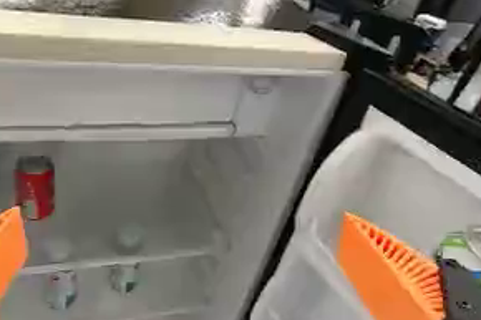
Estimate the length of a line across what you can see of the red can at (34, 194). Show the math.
True size ≈ 10.5 cm
Endpoints: (34, 156), (34, 219)
Apparent size = 219 − 156 = 63 px
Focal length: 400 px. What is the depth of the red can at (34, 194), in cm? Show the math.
Depth = focal length × true size / apparent size = 400 × 10.5 / 63 = 66.7 cm
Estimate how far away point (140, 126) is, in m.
0.493
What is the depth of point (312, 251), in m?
0.403
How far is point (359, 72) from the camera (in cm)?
39.3
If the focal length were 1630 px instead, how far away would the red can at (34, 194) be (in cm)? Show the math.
Depth = focal length × true size / apparent size = 1630 × 10.5 / 63 = 271.7 cm
